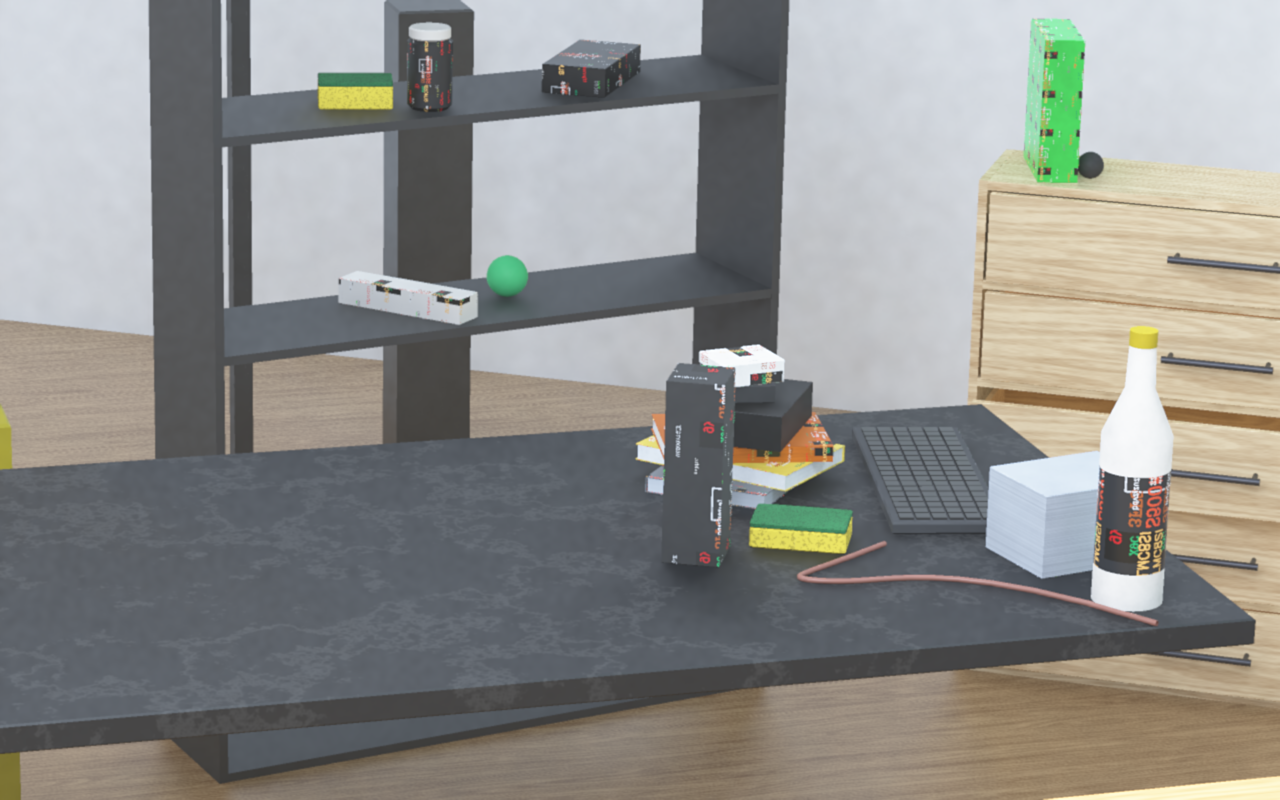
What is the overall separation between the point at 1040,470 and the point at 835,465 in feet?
1.07

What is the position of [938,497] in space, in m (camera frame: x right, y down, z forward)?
(0.342, 0.112, 4.324)

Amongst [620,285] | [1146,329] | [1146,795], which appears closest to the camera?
[1146,795]

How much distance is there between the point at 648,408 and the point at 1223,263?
70.29 inches

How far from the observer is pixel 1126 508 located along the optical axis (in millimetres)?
3985

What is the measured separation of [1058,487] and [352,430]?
2.84 meters

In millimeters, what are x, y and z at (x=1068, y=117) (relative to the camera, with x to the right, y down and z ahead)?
(621, -409, 5458)

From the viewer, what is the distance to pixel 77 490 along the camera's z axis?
431.9cm

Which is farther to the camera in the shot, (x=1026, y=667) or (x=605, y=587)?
(x=1026, y=667)

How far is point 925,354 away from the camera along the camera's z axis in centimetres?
689.5

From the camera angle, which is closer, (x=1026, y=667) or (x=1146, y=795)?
(x=1146, y=795)

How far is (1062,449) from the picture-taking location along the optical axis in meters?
5.49

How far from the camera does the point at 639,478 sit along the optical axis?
4.41m

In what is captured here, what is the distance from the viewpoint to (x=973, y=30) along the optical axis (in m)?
6.70

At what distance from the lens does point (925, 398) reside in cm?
691.8

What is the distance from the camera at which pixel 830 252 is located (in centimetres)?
689.2

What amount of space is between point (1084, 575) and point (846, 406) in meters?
2.85
